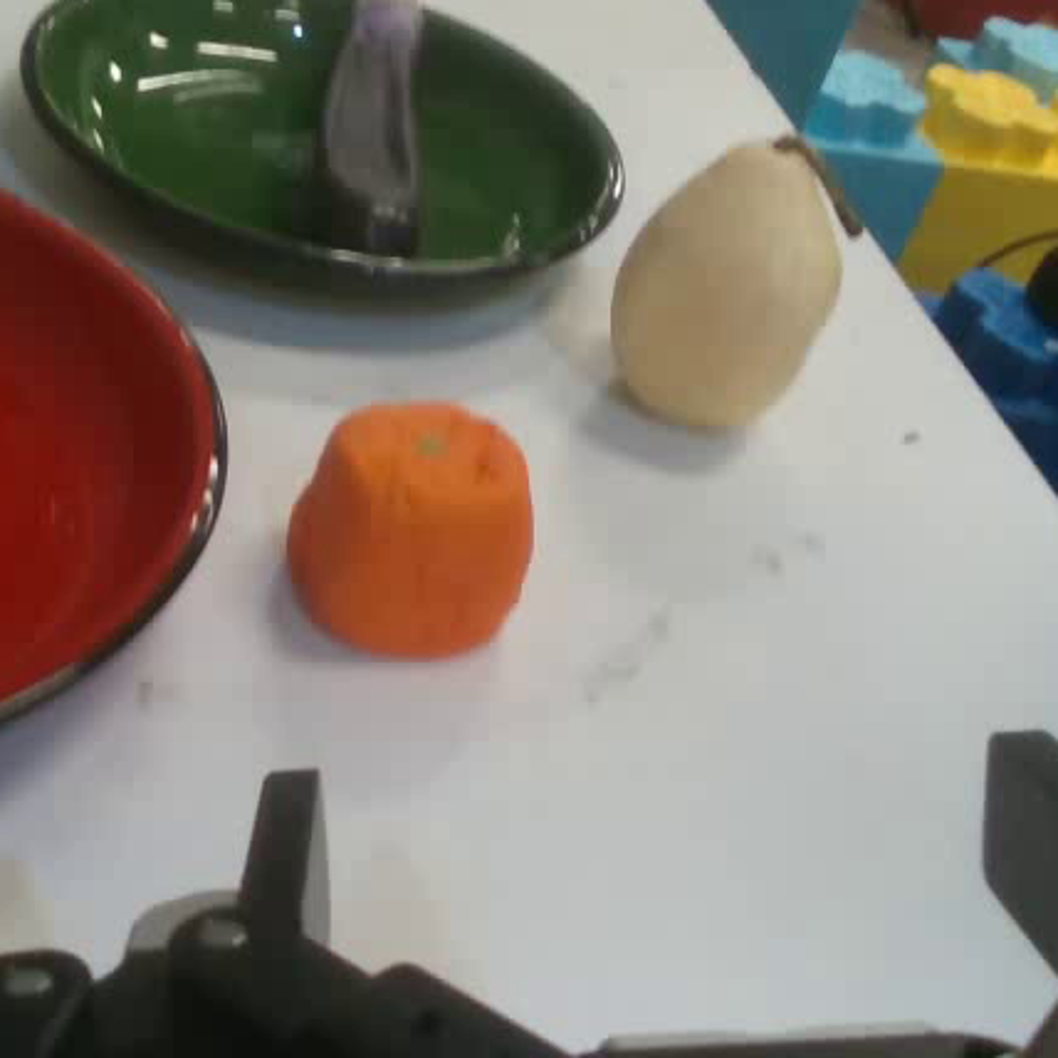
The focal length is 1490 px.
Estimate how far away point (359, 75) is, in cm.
56.4
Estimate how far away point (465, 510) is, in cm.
37.1
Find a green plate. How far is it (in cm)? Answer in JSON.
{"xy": [181, 80], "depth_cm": 59.9}
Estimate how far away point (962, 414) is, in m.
0.555
